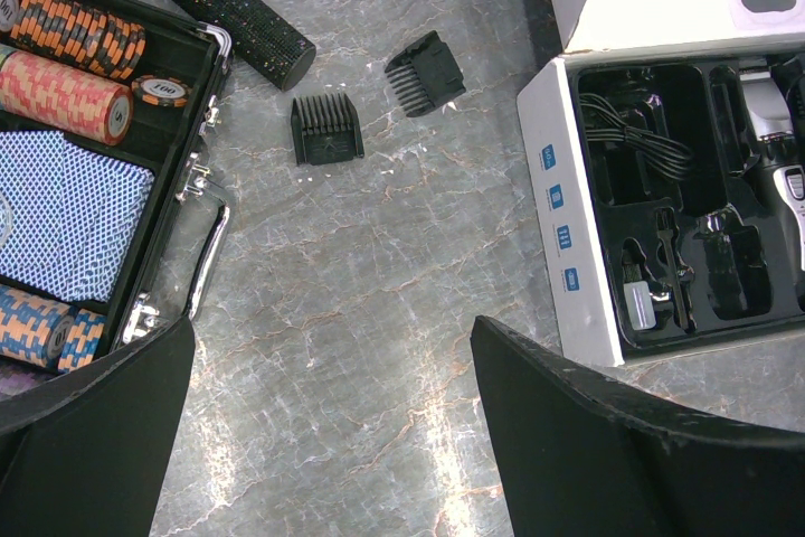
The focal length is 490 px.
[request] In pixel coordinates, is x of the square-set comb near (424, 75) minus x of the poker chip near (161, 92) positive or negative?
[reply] Positive
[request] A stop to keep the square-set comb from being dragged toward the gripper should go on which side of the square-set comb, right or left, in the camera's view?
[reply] Left
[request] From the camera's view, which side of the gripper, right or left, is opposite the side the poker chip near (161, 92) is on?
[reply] Right
